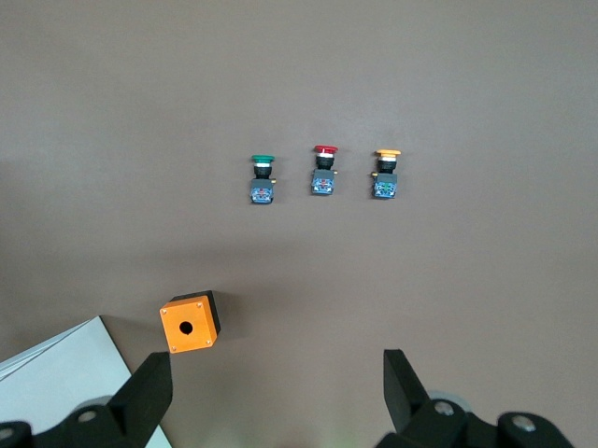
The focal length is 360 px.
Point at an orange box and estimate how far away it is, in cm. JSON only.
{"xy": [190, 316], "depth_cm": 58.1}
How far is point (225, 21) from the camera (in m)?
0.582
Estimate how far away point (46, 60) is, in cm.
59.3
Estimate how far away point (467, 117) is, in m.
0.597
